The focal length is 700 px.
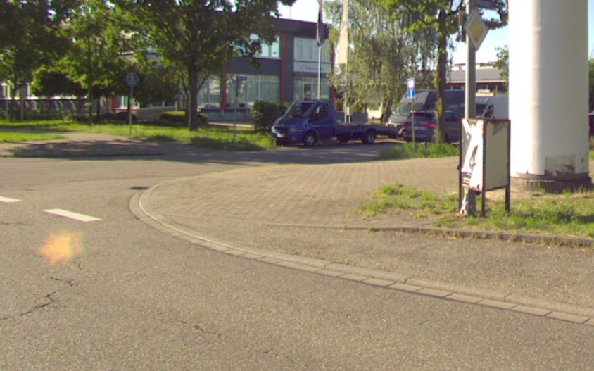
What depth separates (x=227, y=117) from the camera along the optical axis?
191 ft

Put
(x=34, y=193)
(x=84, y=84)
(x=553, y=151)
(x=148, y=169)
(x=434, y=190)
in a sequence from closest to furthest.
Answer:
(x=553, y=151) < (x=434, y=190) < (x=34, y=193) < (x=148, y=169) < (x=84, y=84)

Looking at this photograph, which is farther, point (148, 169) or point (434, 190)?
point (148, 169)

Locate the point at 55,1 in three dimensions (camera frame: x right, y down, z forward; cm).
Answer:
(-1102, -838, 3391)

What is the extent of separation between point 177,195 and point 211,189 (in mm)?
1023

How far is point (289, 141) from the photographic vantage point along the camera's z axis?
31.3 metres

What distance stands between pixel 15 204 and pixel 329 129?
20050 mm

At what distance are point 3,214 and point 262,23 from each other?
78.3ft

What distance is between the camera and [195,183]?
1624 centimetres

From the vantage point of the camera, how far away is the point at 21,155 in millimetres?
26798

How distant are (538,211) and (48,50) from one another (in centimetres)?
2615

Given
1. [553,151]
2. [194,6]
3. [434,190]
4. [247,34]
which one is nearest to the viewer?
[553,151]

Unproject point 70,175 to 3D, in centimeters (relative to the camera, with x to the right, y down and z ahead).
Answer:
(-569, -32, 1925)

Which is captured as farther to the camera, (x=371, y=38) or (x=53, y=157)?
(x=371, y=38)

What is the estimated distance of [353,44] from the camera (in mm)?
43392

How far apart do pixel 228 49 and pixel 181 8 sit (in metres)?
5.03

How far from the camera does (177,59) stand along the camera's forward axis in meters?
34.3

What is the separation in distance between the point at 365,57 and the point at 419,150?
20.6 meters

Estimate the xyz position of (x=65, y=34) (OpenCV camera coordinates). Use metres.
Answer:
(-10.85, -7.07, 35.03)

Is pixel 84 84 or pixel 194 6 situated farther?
pixel 84 84

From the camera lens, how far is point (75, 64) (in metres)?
42.1

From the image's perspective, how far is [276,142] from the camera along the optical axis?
104 ft

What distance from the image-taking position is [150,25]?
34499mm
